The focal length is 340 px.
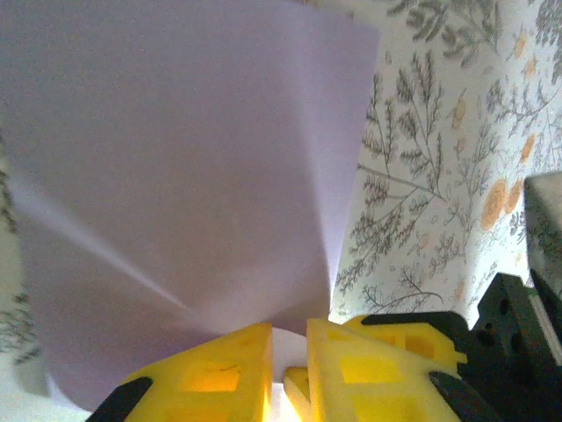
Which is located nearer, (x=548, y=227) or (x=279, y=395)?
(x=548, y=227)

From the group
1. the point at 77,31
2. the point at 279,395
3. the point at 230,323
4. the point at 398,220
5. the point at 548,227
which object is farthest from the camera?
the point at 398,220

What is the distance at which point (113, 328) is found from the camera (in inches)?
3.39

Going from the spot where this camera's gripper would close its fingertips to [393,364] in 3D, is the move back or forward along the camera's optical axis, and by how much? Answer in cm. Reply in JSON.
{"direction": "back", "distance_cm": 2.6}

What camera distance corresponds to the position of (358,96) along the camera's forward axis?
0.391 feet

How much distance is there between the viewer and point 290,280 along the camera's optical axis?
12.5 cm

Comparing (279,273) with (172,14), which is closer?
(172,14)

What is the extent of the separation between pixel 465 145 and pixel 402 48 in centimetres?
8.4

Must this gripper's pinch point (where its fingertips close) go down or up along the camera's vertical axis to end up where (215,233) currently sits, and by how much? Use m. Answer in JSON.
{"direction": "up", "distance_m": 0.028}

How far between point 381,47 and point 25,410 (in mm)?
145

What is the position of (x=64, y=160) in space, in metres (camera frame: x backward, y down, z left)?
(-0.069, -0.010, 0.044)

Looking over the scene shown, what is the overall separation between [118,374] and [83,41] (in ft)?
0.264

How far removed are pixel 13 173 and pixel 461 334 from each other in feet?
0.454

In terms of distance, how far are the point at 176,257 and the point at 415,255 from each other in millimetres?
139

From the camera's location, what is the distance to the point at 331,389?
0.195 ft

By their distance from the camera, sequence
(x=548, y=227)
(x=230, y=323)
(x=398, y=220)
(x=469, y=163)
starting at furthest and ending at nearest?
(x=469, y=163), (x=398, y=220), (x=230, y=323), (x=548, y=227)

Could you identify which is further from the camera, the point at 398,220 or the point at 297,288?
the point at 398,220

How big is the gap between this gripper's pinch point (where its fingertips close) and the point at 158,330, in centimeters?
3.7

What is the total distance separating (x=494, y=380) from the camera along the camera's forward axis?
106 millimetres

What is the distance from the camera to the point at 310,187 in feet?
0.383

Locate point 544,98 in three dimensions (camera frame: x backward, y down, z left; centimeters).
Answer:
(-24.8, -8.2, -19.1)

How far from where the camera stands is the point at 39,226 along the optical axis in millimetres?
69

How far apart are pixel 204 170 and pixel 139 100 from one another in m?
0.023

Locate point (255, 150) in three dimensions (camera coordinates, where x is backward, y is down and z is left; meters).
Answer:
(-0.098, -0.017, 0.008)

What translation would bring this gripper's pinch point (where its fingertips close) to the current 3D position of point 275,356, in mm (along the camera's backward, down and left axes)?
(-36, 21, 5)

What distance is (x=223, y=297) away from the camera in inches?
4.19

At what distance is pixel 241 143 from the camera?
9.4 cm
